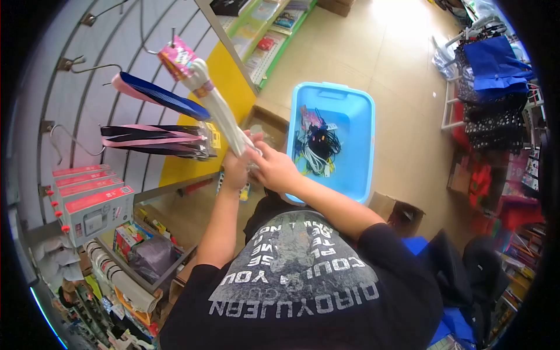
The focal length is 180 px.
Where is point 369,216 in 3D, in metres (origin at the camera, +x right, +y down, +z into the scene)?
(0.199, 0.092, 0.355)

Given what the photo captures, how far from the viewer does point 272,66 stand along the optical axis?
1.202 meters

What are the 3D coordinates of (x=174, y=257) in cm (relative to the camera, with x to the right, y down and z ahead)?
(-98.2, 77.0, 133.3)

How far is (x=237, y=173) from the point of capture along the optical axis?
14.90 inches

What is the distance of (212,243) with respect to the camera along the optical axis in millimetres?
388

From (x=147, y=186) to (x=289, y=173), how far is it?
1.743 ft

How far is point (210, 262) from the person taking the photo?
372mm

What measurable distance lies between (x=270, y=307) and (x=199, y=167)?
0.795m

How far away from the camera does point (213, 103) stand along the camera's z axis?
0.907 ft

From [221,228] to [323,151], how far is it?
645mm

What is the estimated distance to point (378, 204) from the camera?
1190 millimetres

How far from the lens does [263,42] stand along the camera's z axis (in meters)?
1.089

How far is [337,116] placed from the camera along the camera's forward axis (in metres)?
0.881

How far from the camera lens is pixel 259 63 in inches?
45.12

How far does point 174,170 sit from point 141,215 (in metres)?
1.498

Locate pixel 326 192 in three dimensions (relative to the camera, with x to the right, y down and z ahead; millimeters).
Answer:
(106, 38, 394)
